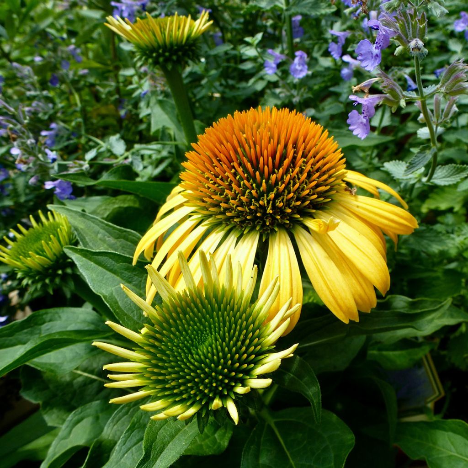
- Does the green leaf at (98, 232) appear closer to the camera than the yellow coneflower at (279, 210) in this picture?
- nope
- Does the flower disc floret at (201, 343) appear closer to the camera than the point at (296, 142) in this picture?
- yep
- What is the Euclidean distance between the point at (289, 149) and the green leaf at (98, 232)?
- They're about 2.6 inches apart.
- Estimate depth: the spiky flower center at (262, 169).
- Approximately 7.0 inches.
